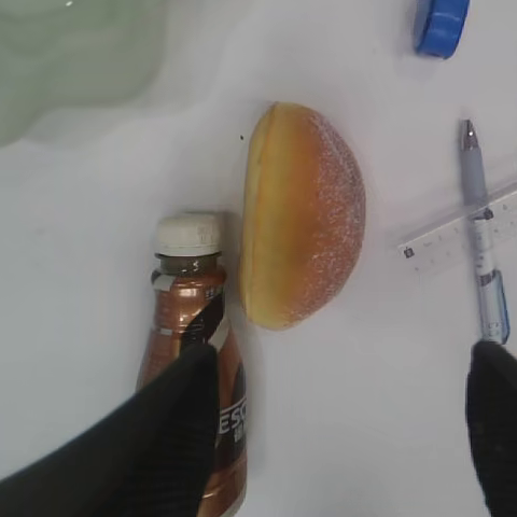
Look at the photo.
how far is the bottle located at <195, 312> off the gripper centerline, left or right, in cm? Return JSON. Positive means right.
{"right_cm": -7.3}
How far up or down in the gripper frame must the TCP shift to be aligned with the blue sharpener located at <442, 24>, in cm? Return JSON. Use signs: + is down.
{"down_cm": -7.9}
Range to the bun located at <303, 215>, in cm? Return JSON.
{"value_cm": 24.4}
